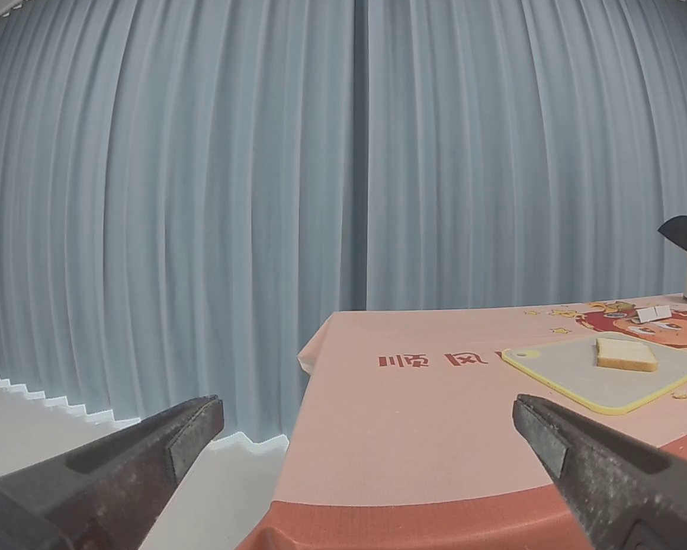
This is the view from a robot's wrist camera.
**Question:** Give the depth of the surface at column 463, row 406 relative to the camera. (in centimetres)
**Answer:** 27.3 centimetres.

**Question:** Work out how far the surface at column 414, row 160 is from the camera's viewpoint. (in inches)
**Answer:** 45.4 inches.

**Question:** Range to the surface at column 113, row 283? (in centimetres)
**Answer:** 123.8 centimetres.

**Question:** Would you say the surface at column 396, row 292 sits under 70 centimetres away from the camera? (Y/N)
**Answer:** N.

